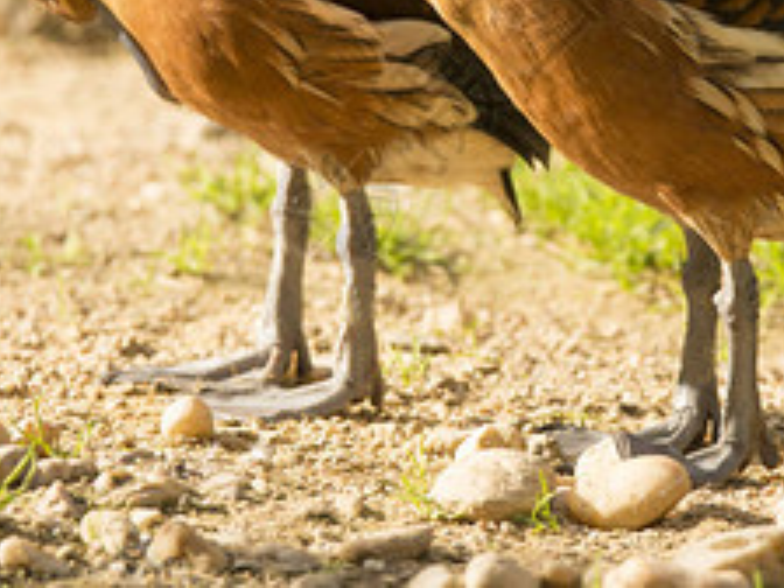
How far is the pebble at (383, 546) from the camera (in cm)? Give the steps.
Opposite edges: (336, 548), (434, 541)
Physical size ≈ 15.5 cm
Size in the image = √((434 − 336)² + (548 − 541)²) = 98 px
Focal length ≈ 3870 px
Depth = focal length × physical size / size in the image = 3870 × 15.5 / 98 = 612.1 cm
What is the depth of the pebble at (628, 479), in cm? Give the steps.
Opposite edges: (564, 491), (691, 490)
Physical size ≈ 21.4 cm
Size in the image = √((691 − 564)² + (491 − 490)²) = 127 px
Depth = focal length × physical size / size in the image = 3870 × 21.4 / 127 = 652.1 cm
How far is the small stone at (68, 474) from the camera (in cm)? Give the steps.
Opposite edges: (30, 479), (98, 471)
Physical size ≈ 11.7 cm
Size in the image = √((98 − 30)² + (479 − 471)²) = 68 px
Depth = focal length × physical size / size in the image = 3870 × 11.7 / 68 = 665.9 cm
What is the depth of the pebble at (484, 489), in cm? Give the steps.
Opposite edges: (431, 483), (554, 482)
Physical size ≈ 20.7 cm
Size in the image = √((554 − 431)² + (483 − 482)²) = 123 px
Depth = focal length × physical size / size in the image = 3870 × 20.7 / 123 = 651.3 cm
